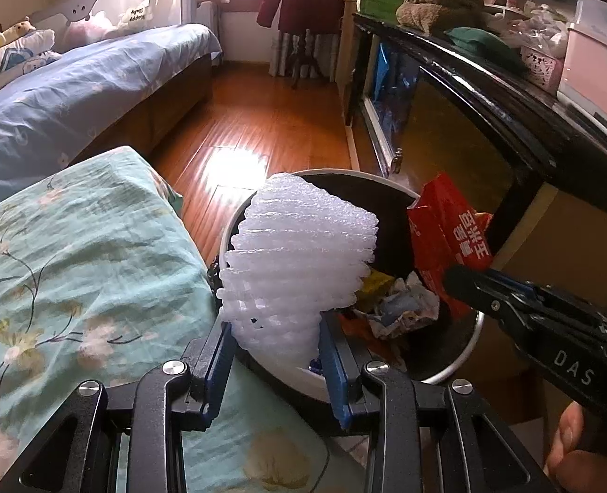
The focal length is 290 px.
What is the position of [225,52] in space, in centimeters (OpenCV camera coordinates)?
(-64.0, -169.6, 205.1)

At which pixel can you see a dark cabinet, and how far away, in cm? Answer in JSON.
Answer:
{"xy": [500, 87], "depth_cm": 21.2}

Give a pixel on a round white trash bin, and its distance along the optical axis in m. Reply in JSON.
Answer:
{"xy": [473, 336], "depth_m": 0.163}

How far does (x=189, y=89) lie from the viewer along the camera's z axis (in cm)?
125.7

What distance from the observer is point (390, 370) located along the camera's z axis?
0.255ft

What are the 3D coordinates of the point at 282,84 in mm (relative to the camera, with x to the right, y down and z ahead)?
(-133, -1212, 1929)

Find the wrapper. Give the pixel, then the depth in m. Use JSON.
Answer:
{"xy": [447, 233], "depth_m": 0.147}

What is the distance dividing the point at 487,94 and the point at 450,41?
54.3cm

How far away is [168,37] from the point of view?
96.3 cm

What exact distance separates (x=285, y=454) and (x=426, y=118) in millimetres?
488

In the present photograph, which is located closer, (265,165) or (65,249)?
(65,249)

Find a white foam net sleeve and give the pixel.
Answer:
[301,256]

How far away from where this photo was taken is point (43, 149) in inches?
17.23

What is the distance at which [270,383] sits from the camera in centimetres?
16.0

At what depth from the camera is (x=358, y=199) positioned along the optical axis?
27.4 cm

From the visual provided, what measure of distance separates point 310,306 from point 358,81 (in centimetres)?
117.0

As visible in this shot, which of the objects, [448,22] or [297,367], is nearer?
[297,367]

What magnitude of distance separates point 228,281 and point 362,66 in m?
1.164

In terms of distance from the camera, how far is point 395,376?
75 mm

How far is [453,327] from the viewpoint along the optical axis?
208 millimetres

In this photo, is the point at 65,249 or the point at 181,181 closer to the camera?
the point at 65,249
